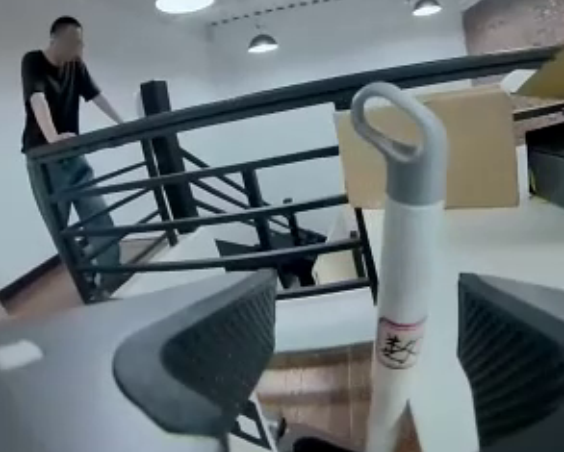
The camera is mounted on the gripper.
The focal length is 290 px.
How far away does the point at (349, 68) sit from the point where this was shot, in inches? 207.8in
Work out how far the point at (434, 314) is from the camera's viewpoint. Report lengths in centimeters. 19.6cm
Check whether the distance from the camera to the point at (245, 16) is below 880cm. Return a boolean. true
